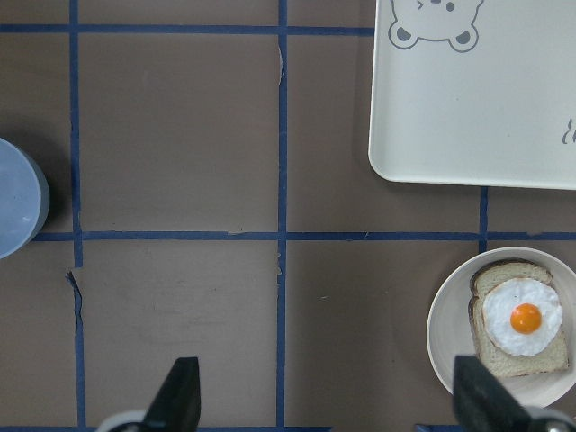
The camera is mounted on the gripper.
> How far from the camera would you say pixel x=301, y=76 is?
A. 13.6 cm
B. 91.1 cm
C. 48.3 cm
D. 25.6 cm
C.
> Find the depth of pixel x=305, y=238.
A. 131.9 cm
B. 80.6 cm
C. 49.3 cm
C.
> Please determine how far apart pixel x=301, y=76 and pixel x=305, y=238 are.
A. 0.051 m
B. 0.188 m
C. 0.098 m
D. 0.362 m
B.
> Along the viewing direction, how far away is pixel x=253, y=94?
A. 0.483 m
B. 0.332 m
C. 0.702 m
A.
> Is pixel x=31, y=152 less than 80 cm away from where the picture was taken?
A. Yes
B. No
A.
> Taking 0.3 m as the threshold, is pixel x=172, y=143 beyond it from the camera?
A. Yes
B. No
A.
